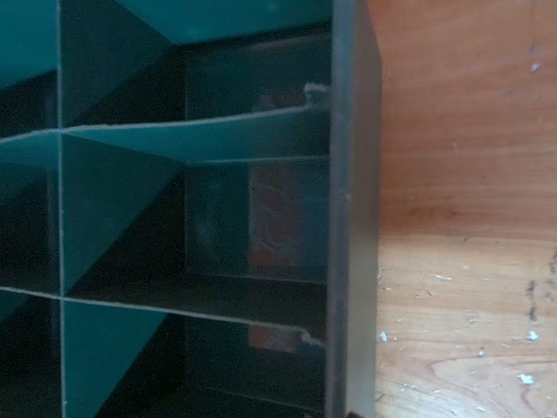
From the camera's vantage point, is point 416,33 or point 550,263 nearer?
point 550,263

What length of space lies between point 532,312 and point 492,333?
19 millimetres

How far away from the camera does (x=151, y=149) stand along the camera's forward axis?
0.17 m

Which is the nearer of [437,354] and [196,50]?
[437,354]

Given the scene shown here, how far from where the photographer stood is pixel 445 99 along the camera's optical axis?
14.9 centimetres

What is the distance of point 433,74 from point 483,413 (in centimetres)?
14.7

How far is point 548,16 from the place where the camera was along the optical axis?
0.13 meters

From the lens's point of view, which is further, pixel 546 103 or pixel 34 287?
pixel 34 287

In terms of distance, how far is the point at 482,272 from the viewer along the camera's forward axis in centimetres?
13.9

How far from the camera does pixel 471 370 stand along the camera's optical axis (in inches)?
5.50

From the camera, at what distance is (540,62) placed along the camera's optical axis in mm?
133

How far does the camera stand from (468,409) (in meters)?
0.14

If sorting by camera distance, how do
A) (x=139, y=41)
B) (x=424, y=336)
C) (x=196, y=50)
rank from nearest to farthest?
(x=424, y=336) → (x=139, y=41) → (x=196, y=50)

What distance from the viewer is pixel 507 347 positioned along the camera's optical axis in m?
0.13

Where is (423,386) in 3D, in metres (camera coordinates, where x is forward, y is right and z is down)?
(0.149, 0.069, 0.079)

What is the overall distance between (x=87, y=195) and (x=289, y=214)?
86 mm

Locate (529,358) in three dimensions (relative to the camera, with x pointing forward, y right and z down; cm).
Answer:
(12.9, 10.9, 6.1)

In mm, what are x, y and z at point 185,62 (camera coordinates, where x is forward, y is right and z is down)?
(206, -48, -74)

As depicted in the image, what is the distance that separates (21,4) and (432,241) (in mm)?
205

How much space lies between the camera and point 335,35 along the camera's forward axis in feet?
0.27

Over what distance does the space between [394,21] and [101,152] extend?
0.14 meters

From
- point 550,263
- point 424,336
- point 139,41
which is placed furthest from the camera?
point 139,41

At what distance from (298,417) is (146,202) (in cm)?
12.4
